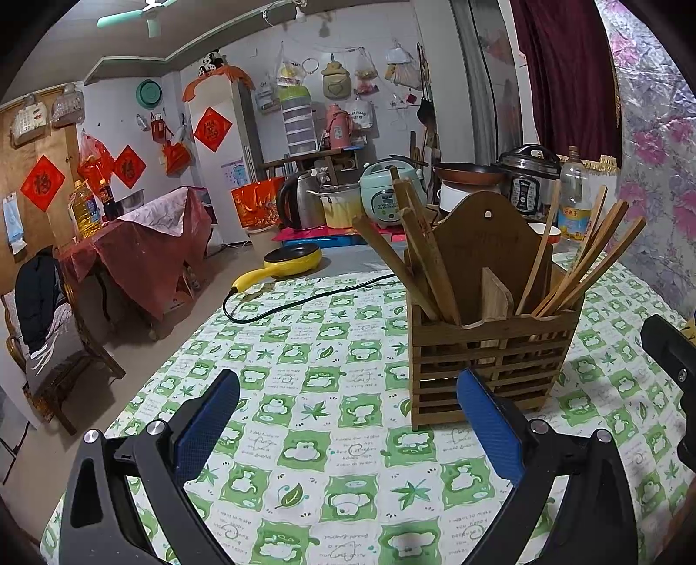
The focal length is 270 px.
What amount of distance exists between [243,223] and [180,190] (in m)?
0.609

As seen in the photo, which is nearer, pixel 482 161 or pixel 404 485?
pixel 404 485

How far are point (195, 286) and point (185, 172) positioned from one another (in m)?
1.511

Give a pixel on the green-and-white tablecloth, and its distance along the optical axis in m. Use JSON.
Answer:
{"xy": [322, 417], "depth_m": 0.251}

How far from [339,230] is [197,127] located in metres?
2.078

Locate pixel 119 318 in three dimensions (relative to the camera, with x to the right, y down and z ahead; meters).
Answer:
(-1.800, 0.175, 1.518)

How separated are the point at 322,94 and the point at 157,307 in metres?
2.115

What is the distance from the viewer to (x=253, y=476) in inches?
7.44

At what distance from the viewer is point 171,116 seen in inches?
74.92

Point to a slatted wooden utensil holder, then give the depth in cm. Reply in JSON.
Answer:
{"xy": [487, 348], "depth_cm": 17.9}

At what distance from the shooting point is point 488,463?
173 mm

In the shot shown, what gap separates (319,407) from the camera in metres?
0.264

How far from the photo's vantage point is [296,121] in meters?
1.732

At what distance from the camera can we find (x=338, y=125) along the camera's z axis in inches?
67.94

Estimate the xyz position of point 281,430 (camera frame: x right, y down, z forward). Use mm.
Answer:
(-68, 135, 239)

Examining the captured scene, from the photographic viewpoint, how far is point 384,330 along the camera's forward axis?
1.222ft

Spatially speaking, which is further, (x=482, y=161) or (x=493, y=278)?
(x=482, y=161)

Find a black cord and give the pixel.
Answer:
(305, 300)

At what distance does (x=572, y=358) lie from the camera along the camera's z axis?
24.4 cm

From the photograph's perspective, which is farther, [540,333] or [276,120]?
[276,120]

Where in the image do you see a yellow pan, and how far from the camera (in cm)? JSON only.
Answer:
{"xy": [292, 261], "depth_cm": 62.3}
